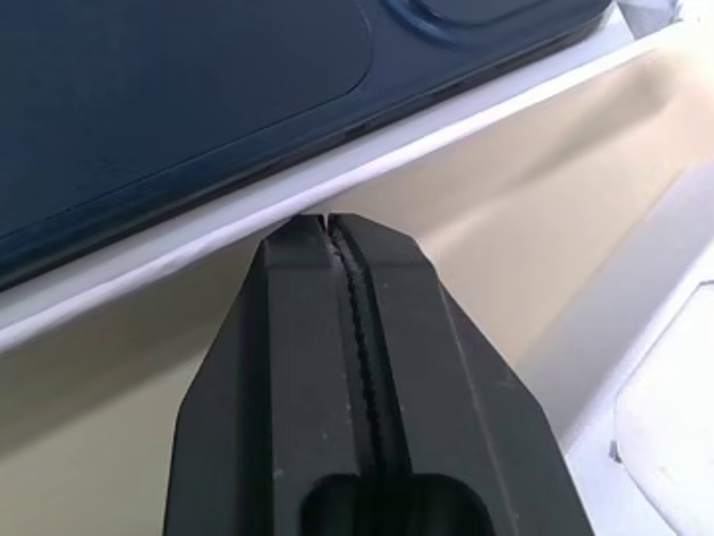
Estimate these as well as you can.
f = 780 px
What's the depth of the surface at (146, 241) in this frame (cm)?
8.5 cm
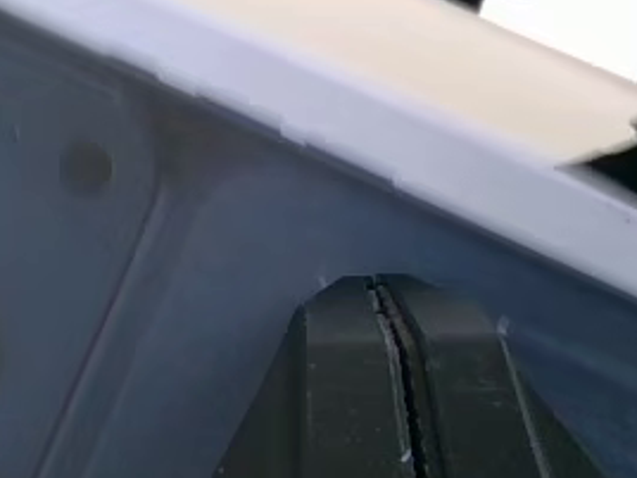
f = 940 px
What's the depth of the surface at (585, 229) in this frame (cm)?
10.3 cm
